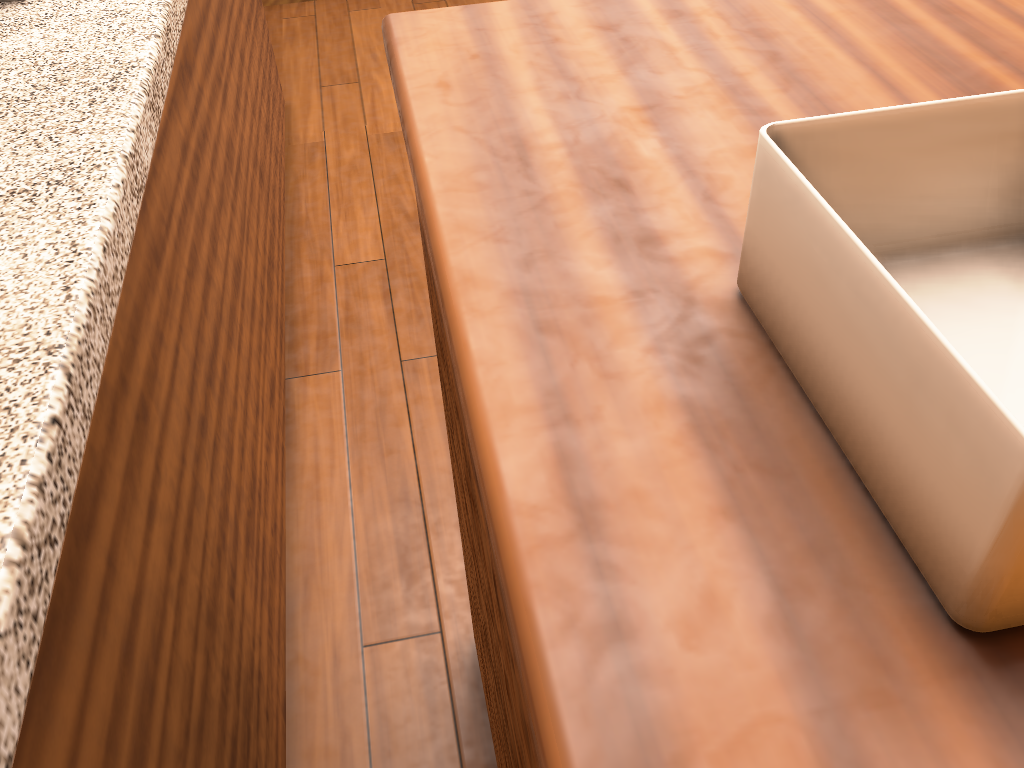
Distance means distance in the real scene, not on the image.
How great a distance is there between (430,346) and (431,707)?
86.2 centimetres

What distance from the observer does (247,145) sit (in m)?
1.931

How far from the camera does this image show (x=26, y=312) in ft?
1.864

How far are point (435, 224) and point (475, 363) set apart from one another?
0.131 metres

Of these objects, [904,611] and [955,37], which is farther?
[955,37]

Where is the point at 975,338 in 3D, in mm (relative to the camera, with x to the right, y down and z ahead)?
(221, -22, 428)

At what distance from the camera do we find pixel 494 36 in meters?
0.740

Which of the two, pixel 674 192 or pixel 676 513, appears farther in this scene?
pixel 674 192

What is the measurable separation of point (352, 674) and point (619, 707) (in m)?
1.199

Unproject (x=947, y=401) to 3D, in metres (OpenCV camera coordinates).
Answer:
(0.144, 0.006, 0.297)

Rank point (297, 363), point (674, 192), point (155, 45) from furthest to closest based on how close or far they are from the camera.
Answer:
point (297, 363)
point (155, 45)
point (674, 192)

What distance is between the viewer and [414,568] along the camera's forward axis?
1.558 m

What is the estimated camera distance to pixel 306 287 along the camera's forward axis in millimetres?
2194

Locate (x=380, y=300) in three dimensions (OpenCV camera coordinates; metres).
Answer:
(-0.313, -0.199, 2.141)

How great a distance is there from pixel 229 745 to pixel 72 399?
63.3 centimetres

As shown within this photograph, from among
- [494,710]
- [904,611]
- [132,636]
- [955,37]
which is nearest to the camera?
[904,611]

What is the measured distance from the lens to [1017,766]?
0.921 ft

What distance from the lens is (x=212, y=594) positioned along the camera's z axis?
3.434 feet

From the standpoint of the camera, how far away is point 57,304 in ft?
1.881

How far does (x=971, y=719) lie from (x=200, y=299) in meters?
1.126

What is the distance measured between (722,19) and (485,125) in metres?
0.260

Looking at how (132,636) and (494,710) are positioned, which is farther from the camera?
(494,710)

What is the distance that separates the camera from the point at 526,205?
0.541 meters
